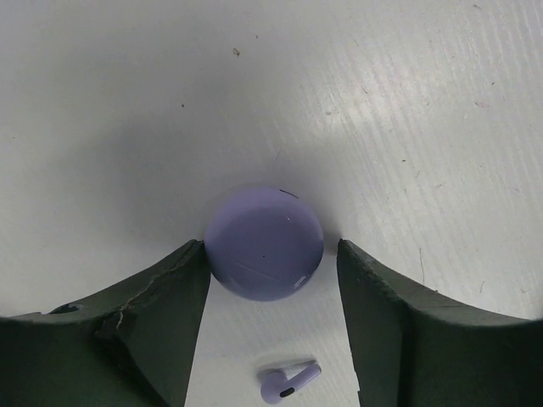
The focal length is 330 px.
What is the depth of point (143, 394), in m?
0.082
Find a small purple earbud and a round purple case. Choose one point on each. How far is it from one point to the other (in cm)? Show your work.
Small purple earbud: at (272, 387), depth ≈ 16.4 cm
Round purple case: at (265, 242), depth ≈ 13.1 cm
Difference across the image ≈ 7.6 cm
Depth difference = 16.4 − 13.1 = 3.3 cm
Total distance = √(difference across the image² + depth difference²) = √(7.6² + 3.3²) = 8.3 cm
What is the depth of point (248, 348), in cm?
16.9
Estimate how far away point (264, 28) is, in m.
0.123
